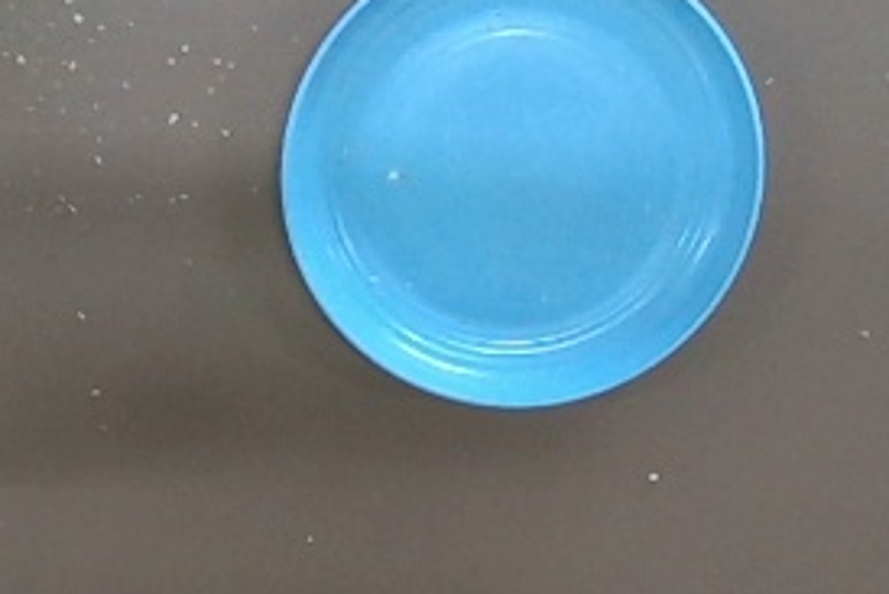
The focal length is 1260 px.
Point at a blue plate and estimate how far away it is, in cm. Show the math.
Pixel: (520, 176)
Endpoints: (283, 168), (764, 168)
Span in pixels = 764 - 283 = 481 px
True span ≈ 19.8 cm
Depth = focal length · true span / span in pixels = 1260 · 19.8 / 481 = 51.9 cm
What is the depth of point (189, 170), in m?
0.538
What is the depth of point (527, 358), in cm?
54.6
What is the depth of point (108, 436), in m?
0.567
